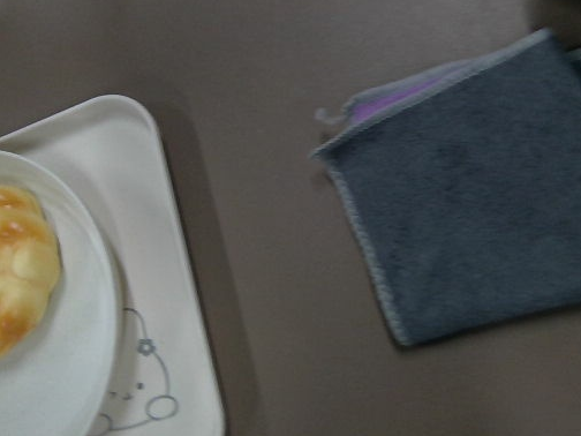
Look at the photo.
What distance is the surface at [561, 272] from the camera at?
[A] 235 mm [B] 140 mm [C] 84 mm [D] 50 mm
[A]
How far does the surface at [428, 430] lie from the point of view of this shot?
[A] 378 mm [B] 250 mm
[B]
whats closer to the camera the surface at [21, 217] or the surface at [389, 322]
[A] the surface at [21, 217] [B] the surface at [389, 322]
[B]
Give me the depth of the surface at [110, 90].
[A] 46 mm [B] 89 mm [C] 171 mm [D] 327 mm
[D]
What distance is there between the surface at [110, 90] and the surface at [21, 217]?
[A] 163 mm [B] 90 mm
[B]
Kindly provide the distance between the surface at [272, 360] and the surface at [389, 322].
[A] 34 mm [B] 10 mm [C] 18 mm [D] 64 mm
[D]
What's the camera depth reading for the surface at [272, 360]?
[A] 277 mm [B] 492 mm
[A]
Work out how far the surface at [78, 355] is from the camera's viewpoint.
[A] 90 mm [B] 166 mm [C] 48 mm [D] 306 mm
[D]
